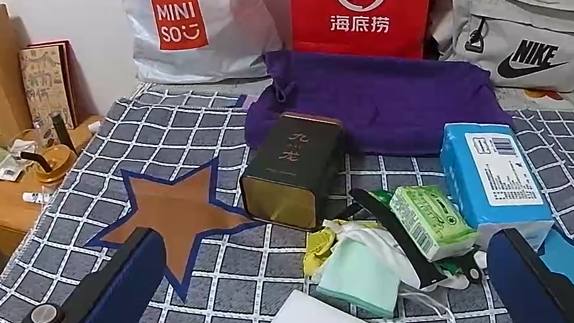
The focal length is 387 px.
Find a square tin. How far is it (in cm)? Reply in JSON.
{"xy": [293, 172], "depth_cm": 37.1}
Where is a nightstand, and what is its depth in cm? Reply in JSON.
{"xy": [14, 213], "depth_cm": 56.3}
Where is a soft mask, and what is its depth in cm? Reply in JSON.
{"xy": [359, 276], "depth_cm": 30.9}
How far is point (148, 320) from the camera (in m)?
0.29
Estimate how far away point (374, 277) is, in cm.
30.5
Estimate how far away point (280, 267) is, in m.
0.35
